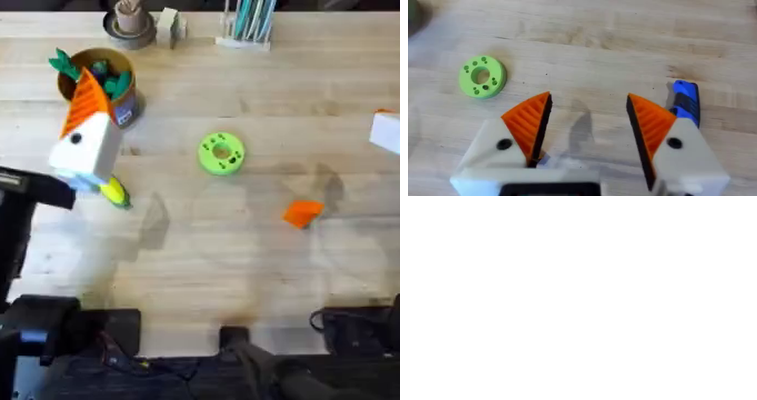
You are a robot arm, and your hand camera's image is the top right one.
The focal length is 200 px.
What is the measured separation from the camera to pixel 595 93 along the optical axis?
412 mm

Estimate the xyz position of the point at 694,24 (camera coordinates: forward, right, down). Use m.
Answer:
(0.450, 0.247, -0.159)

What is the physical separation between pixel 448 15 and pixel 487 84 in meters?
0.21

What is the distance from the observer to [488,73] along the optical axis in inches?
16.46

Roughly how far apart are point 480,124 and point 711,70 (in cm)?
48.9

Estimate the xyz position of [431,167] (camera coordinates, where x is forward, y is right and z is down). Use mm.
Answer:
(377, -288, 137)

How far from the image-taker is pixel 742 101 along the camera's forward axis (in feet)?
1.34

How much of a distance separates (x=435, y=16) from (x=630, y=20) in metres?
0.45

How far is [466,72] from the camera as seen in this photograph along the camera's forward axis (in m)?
0.40

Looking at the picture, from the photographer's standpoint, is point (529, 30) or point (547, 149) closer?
point (547, 149)

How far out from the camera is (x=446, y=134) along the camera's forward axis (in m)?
0.39

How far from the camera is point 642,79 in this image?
0.42m

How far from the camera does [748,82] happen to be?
1.368 feet

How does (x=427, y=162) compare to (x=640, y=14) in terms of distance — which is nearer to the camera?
(x=427, y=162)

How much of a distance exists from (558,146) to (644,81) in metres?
0.22

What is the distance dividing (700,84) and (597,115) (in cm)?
22.5

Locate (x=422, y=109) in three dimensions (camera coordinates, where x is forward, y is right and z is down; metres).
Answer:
(0.403, -0.326, 0.030)

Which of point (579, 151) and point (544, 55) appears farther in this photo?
point (544, 55)

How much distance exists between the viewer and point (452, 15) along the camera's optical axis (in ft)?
1.50

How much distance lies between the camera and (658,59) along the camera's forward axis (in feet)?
1.41

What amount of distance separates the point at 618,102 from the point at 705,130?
0.18 metres
